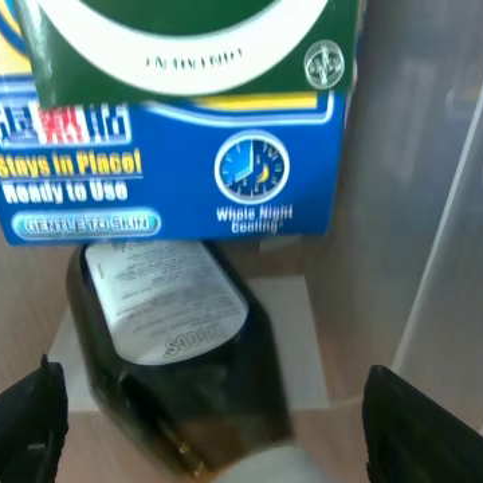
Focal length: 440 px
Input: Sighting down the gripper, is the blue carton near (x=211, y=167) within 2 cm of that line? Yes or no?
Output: no
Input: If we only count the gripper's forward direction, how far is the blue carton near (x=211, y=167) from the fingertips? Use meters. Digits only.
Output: 0.049
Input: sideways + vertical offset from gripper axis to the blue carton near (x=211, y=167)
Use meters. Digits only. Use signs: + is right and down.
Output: -0.001, -0.039
